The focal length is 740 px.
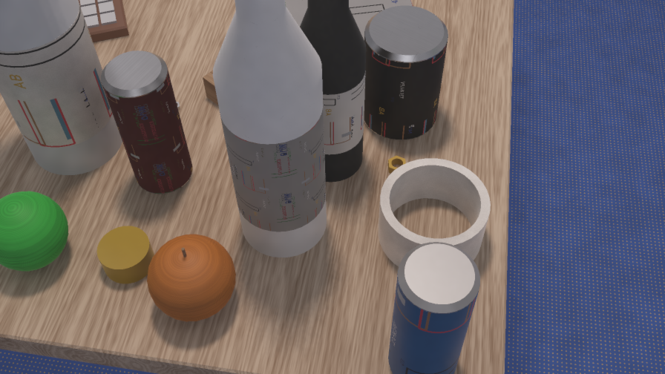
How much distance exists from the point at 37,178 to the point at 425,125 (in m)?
0.371

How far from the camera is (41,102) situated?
2.035 ft

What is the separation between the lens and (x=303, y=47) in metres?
0.492

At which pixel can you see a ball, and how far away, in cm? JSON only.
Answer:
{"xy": [30, 231], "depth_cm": 59.0}

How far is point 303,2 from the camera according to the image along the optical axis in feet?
2.676

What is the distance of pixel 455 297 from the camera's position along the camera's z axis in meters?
0.463

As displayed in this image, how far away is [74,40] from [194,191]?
0.170 metres

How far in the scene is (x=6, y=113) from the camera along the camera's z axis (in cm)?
74.7

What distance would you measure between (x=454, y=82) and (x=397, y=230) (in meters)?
0.234

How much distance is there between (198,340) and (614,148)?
4.919 feet

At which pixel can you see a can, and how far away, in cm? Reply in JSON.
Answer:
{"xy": [403, 71], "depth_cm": 64.3}

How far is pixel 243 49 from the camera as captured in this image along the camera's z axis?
47.5cm

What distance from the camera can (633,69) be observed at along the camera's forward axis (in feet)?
6.579

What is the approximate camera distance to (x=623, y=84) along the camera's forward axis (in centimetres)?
197.0

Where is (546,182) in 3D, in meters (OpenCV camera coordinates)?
(0.513, -0.012, 1.774)

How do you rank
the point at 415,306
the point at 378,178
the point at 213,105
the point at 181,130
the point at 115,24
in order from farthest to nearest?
the point at 115,24, the point at 213,105, the point at 378,178, the point at 181,130, the point at 415,306

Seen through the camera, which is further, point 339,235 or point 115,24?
point 115,24

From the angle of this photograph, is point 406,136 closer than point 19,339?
No

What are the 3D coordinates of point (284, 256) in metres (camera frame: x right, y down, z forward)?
(-0.041, 0.060, 0.638)
